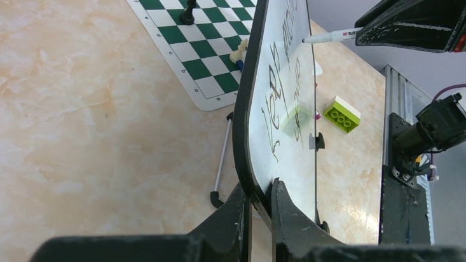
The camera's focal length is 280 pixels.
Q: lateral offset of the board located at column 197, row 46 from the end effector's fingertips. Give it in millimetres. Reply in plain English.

Approximately 107 millimeters left.

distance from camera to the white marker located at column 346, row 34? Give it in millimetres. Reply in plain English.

Depth: 269 millimeters.

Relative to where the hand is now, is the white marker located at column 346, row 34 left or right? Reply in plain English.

I'd say right.

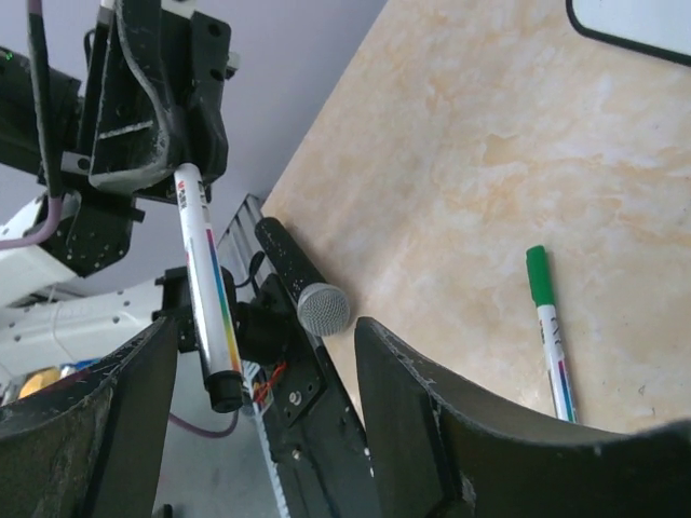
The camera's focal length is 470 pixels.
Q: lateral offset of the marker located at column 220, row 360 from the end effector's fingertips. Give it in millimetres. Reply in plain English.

Approximately 12 millimeters left.

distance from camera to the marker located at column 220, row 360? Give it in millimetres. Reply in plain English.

Depth: 127 millimeters.

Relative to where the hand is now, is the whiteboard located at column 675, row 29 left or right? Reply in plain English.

I'd say right.

